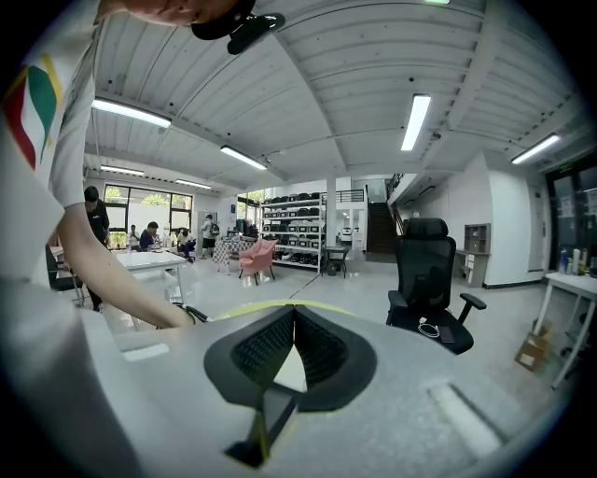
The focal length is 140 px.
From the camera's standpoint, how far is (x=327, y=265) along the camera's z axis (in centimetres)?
320.5

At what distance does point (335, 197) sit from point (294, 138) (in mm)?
1791

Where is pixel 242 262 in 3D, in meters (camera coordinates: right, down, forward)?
(-1.027, 0.510, 2.601)

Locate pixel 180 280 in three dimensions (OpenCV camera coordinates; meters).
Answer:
(-1.024, 0.391, 1.013)

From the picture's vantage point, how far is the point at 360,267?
3.530m

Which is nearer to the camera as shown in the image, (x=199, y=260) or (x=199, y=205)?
(x=199, y=260)

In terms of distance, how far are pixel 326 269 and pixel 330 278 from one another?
0.477 metres

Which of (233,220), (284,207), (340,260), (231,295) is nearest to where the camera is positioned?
(231,295)

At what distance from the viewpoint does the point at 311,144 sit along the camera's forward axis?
2.348 metres

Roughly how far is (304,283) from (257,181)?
3.725 metres

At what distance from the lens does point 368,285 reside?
2.492 m

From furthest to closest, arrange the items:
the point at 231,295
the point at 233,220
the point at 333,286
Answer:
the point at 233,220, the point at 333,286, the point at 231,295

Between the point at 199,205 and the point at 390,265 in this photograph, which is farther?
the point at 199,205

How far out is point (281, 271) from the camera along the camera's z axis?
131.37 inches

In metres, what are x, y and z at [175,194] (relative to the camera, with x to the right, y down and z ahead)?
(-4.577, -1.587, 4.292)

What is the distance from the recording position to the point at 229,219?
5.474 metres

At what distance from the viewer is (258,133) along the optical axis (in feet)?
7.088

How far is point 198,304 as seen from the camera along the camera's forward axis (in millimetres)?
1679

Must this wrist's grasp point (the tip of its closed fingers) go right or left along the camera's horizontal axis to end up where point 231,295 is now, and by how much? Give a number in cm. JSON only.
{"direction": "left", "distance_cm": 103.7}

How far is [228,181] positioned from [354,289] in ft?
15.629

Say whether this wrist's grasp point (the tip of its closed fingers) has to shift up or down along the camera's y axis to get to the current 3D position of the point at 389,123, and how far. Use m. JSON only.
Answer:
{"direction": "up", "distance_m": 1.843}

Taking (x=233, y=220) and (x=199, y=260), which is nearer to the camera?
(x=199, y=260)

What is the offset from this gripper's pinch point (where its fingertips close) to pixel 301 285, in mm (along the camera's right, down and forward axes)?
(111, 872, 2479)

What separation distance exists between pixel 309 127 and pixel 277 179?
94.65 inches

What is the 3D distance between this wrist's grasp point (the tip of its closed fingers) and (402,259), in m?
1.143

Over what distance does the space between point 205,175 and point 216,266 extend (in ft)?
8.974

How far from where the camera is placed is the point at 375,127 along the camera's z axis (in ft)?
5.913
